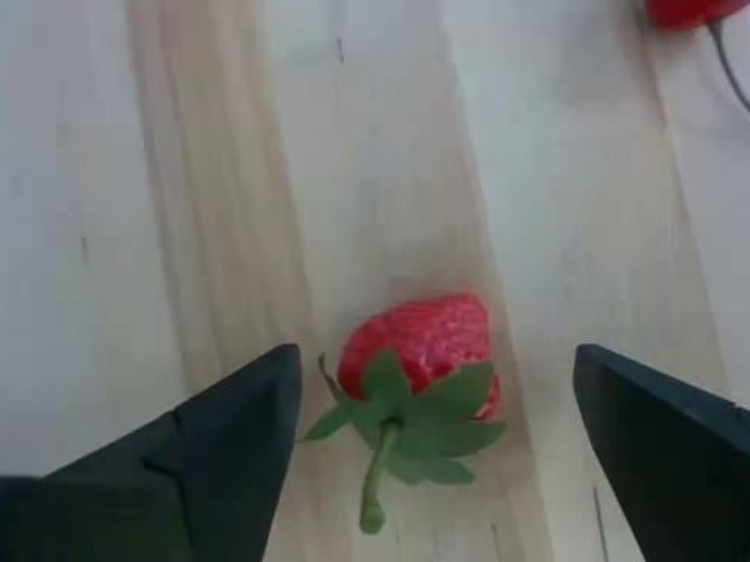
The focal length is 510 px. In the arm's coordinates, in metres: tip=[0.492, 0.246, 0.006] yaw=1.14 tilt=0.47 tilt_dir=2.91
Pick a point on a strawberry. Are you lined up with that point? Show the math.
Strawberry: pixel (414, 392)
Going straight down, the gripper lands at: (454, 367)
Error right in the picture ~ -0.007 m
Error up in the picture ~ -0.004 m
Picture right, in the arm's axes = (cos(yaw), sin(yaw)) = (cos(1.14), sin(1.14)) = (0.418, 0.909)
Picture up, in the arm's axes = (-sin(yaw), cos(yaw)) = (-0.909, 0.418)
Move = error right * picture right + error up * picture up = -0.007 * (0.418, 0.909) + (-0.004) * (-0.909, 0.418) = (0.001, -0.008) m
Goal = tip + move = (0.492, 0.246) + (0.001, -0.008) = (0.493, 0.238) m
Distance to move = sqrt(0.001**2 + (-0.008)**2) = 0.008 m
Lined up (within 0.02 m)? 0.008 < 0.02, so yes
